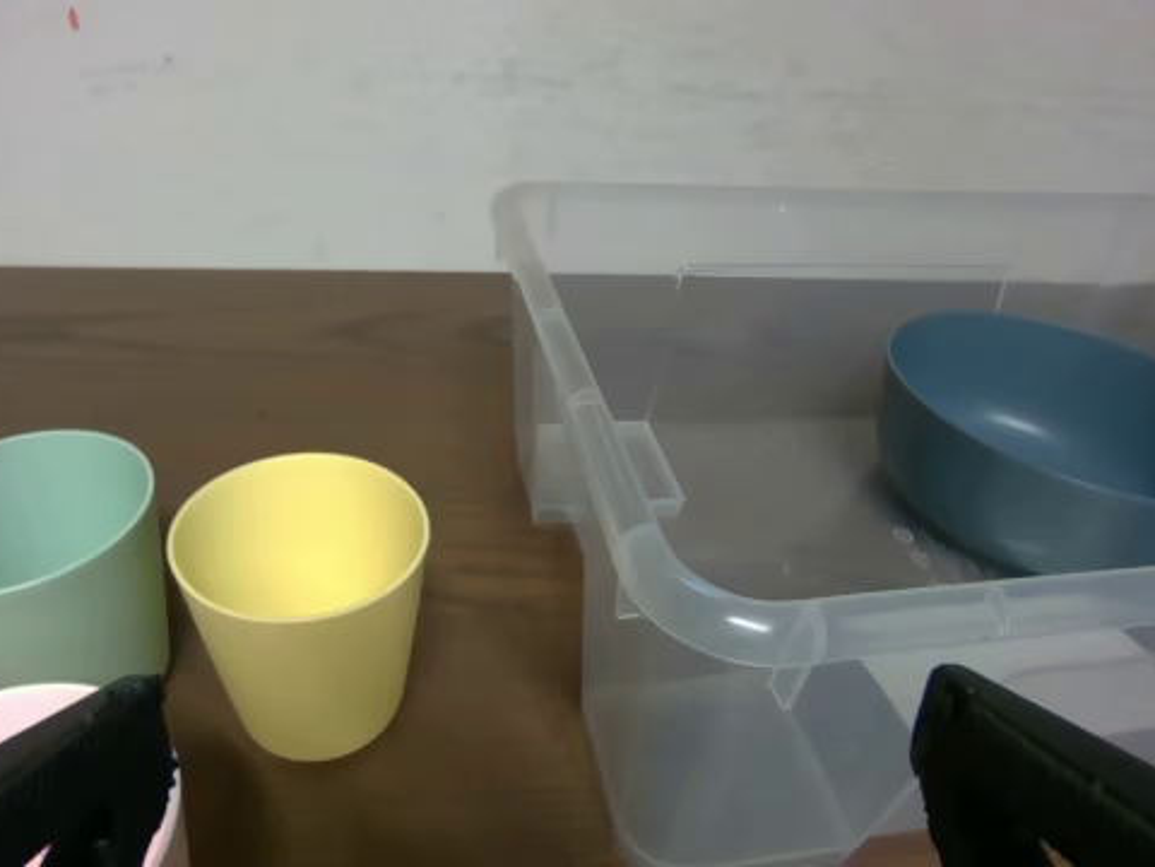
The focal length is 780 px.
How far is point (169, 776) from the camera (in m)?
0.10
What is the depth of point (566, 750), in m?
0.27
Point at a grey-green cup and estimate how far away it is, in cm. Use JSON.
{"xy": [18, 557], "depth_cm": 27.1}
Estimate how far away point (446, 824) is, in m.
0.25
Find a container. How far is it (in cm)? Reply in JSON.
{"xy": [711, 302], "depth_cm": 40.1}
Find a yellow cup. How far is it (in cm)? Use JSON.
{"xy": [299, 533], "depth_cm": 27.3}
